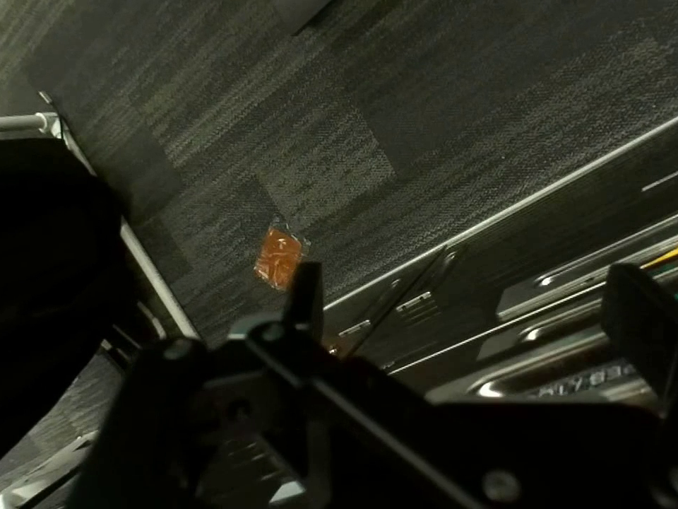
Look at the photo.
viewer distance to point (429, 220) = 43.4 inches
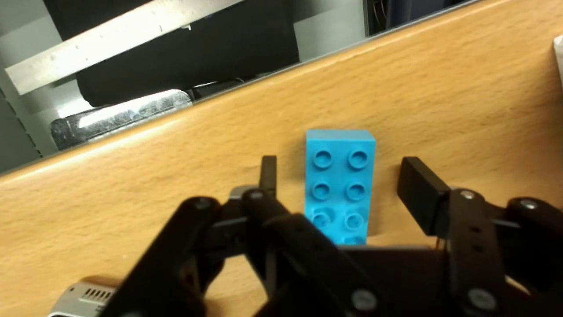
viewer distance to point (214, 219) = 4.3 inches
